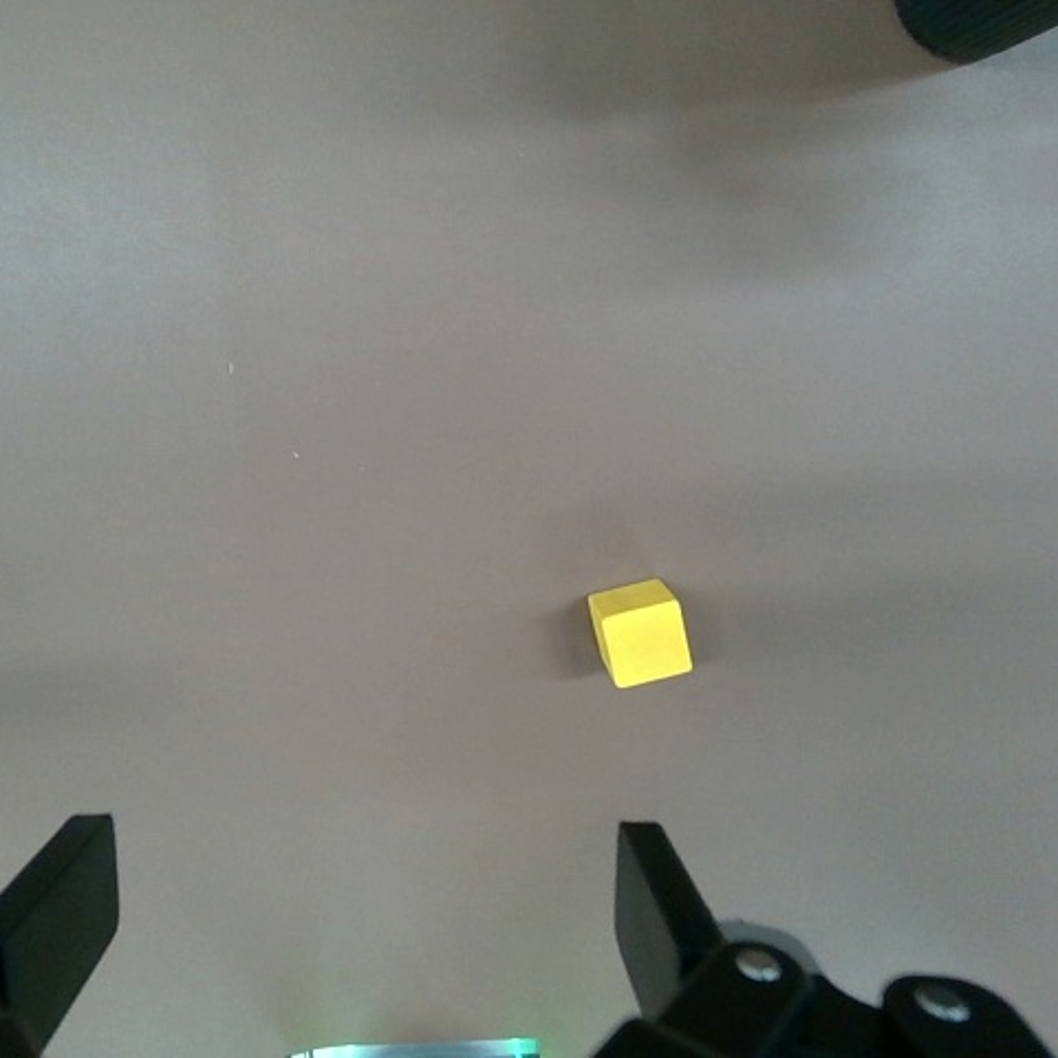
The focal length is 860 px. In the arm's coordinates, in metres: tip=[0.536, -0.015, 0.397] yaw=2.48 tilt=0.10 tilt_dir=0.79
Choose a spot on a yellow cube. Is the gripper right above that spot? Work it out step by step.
Yellow cube: at (638, 622)
Going straight down, the gripper lands at: (415, 494)
Error right in the picture ~ 0.137 m
Error up in the picture ~ -0.073 m
Picture right, in the arm's axes = (cos(yaw), sin(yaw)) = (cos(2.48), sin(2.48)) = (-0.789, 0.614)
Picture up, in the arm's axes = (-sin(yaw), cos(yaw)) = (-0.614, -0.789)
Move = error right * picture right + error up * picture up = 0.137 * (-0.789, 0.614) + (-0.073) * (-0.614, -0.789) = (-0.063, 0.142) m
New position = tip + move = (0.536, -0.015) + (-0.063, 0.142) = (0.473, 0.127) m
Distance to move = sqrt((-0.063)**2 + 0.142**2) = 0.155 m
Lined up (within 0.02 m)? 0.155 >= 0.02, so no
